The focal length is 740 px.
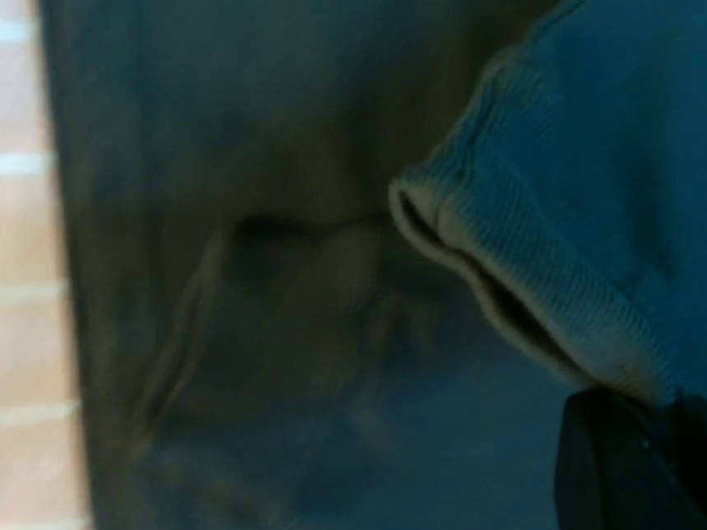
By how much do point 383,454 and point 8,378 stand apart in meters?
0.12

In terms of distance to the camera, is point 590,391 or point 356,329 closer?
point 590,391

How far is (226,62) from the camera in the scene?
220mm

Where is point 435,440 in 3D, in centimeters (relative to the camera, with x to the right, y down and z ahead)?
(2.8, 6.0, 25.2)

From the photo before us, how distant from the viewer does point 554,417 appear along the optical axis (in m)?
0.25

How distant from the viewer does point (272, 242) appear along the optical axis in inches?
9.26

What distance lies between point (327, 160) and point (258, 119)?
0.082 ft

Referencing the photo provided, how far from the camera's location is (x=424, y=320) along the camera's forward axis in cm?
24.7

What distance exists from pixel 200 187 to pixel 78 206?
36 mm

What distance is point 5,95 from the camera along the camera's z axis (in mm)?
209

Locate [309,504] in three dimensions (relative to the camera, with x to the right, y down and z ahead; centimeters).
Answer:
(-1.5, 8.1, 25.2)

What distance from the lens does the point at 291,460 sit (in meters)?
0.25

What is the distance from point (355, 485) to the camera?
253 mm

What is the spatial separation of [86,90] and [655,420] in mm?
175

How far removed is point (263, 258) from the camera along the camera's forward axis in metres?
0.23

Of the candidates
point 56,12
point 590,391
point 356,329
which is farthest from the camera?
point 356,329

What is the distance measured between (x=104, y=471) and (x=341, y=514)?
0.08m

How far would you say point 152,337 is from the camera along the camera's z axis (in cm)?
23.3

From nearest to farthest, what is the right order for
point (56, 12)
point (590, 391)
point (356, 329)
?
point (590, 391) < point (56, 12) < point (356, 329)

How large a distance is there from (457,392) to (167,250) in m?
0.11

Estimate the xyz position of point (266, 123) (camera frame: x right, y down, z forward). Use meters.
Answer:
(-0.027, -0.043, 0.228)

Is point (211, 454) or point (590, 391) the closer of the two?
point (590, 391)
